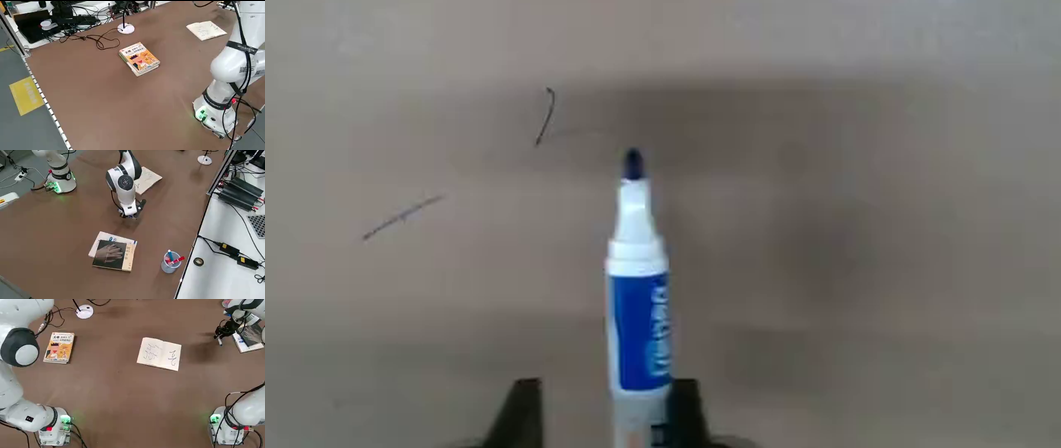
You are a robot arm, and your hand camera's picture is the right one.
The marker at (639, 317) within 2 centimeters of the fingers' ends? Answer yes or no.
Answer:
no
